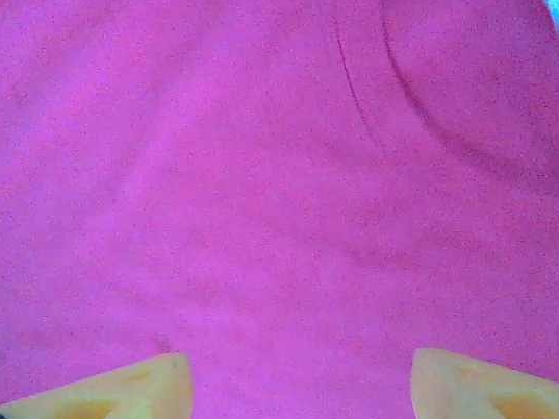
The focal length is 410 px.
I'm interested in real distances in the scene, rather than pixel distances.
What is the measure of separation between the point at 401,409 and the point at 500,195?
11.8cm

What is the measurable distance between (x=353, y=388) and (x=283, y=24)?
18.8 cm

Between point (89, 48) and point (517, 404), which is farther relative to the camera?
point (89, 48)

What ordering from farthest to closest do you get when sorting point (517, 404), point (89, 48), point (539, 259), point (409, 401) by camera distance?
point (89, 48) > point (409, 401) > point (539, 259) > point (517, 404)

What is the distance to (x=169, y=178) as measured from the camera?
0.24 meters

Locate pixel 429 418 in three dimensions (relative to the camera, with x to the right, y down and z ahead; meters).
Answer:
(0.031, 0.043, 0.081)

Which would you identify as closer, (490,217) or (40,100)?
(490,217)

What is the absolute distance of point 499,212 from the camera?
0.543 ft

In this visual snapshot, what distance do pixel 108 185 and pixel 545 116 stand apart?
0.24 meters

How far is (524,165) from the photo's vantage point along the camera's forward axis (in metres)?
0.16

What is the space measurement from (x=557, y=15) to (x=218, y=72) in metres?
0.15

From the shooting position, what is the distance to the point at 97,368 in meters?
0.31

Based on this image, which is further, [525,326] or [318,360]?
[318,360]

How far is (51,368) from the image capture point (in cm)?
34.2

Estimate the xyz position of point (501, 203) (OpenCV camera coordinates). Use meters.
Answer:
(0.092, -0.002, 0.165)

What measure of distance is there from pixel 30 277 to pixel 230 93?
23.9 cm

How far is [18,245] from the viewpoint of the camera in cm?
33.0

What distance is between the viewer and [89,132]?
0.27m

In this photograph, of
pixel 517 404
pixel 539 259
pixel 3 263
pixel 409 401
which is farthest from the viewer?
pixel 3 263

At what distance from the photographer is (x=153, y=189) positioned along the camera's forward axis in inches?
9.93

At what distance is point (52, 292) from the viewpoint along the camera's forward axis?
1.052 feet

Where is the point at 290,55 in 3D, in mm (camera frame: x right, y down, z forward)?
(6, -74, 196)

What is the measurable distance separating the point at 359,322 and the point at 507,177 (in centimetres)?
9.8
